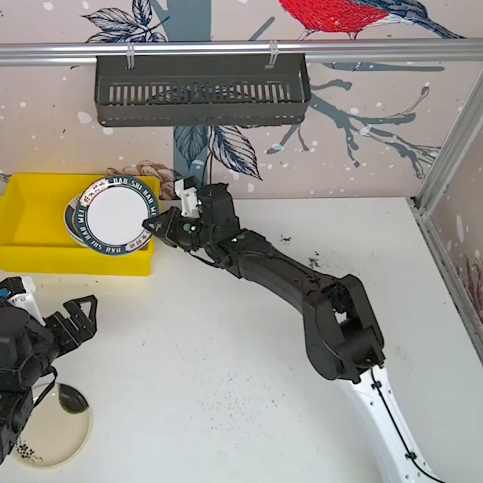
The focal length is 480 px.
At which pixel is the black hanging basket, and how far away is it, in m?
(131, 89), 0.972 m
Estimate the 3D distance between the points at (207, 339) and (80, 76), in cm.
62.2
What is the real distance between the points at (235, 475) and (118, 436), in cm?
21.3
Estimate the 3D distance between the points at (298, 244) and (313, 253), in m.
0.05
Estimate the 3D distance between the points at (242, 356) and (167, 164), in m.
0.51
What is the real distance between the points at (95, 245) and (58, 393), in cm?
30.6
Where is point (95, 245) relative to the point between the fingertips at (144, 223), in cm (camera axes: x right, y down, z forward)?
-10.4, 4.7, -0.9
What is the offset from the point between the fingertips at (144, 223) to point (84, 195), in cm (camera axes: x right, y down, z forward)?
-13.1, -6.3, 2.1
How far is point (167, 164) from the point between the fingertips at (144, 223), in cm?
24.6
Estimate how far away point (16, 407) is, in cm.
61.1
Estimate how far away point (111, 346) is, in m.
0.98
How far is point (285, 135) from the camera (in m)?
1.16
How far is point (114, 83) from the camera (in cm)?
97.9
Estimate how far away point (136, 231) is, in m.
1.03
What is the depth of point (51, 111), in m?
1.10
